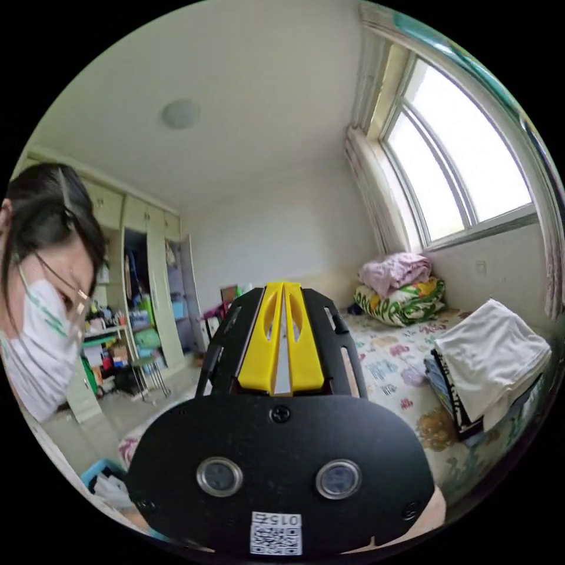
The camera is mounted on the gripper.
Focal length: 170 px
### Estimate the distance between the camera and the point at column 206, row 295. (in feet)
15.0 feet

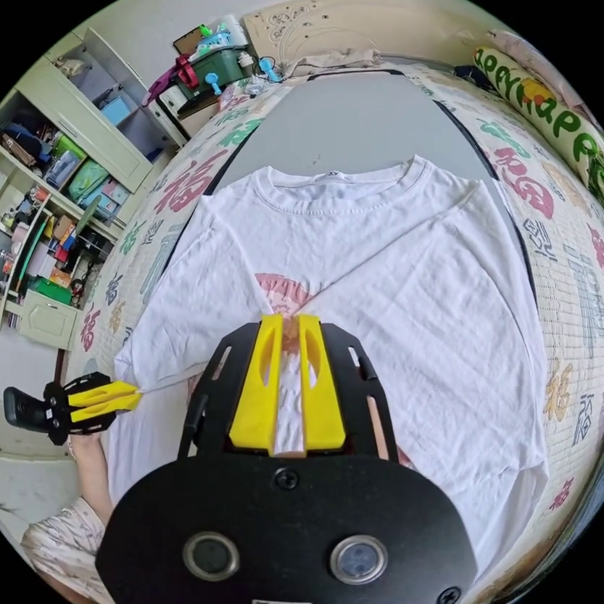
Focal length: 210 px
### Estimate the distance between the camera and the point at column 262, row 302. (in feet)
1.2 feet

